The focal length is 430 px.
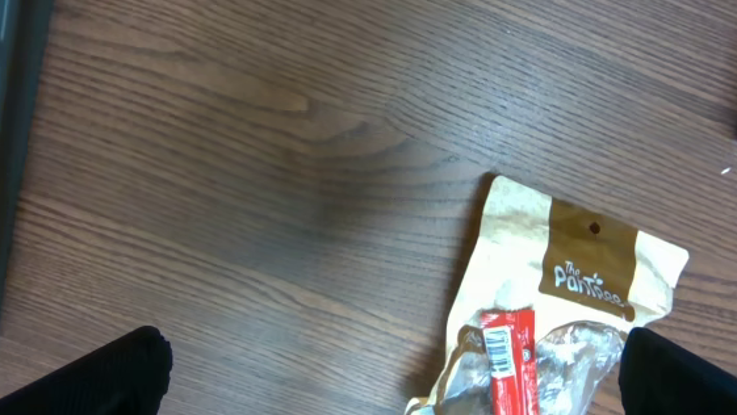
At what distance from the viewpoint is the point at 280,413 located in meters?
0.326

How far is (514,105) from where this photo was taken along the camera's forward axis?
27.0 centimetres

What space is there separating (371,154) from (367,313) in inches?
4.44

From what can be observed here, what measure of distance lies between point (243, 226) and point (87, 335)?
145mm

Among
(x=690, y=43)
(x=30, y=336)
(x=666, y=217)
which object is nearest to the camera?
(x=690, y=43)

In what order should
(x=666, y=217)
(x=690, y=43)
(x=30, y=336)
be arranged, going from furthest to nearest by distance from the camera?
(x=30, y=336) > (x=666, y=217) > (x=690, y=43)

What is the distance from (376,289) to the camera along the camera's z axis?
0.986 feet

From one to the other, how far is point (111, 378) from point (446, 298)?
0.246 metres

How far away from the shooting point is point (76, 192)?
0.963 feet

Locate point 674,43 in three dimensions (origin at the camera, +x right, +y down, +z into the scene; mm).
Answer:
(194, -103, 257)

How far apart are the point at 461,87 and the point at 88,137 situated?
0.245 m

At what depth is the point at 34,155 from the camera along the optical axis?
0.289 metres

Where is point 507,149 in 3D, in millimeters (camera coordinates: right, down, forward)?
(92, -38, 276)

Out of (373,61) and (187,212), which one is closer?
(373,61)

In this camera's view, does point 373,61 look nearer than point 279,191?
Yes

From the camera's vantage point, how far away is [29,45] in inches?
10.49

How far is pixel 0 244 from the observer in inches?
11.66

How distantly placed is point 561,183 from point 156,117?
26.9cm

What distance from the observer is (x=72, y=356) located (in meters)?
0.322

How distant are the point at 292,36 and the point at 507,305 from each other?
215 mm

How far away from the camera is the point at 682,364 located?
7.0 centimetres

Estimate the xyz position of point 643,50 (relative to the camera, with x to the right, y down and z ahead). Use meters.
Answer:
(0.174, -0.099, 0.259)
